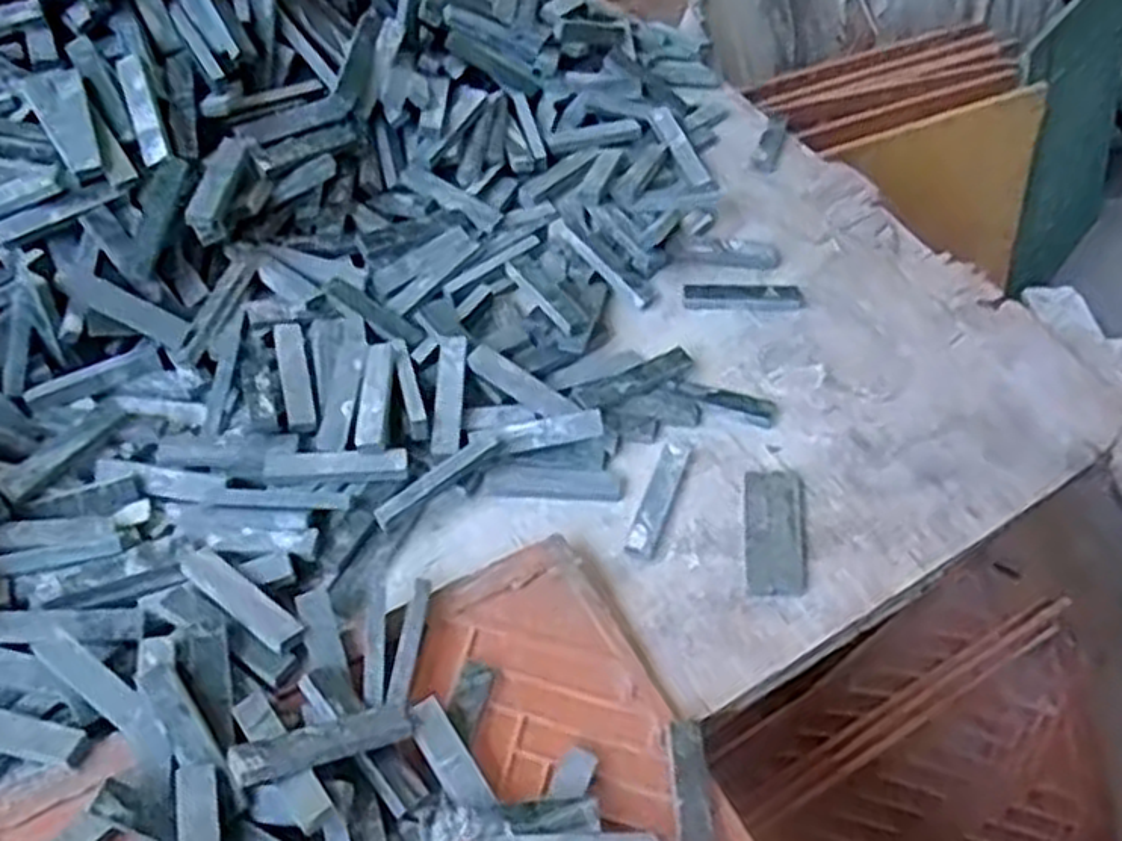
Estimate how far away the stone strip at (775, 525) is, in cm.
46.0
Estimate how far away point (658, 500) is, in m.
0.461
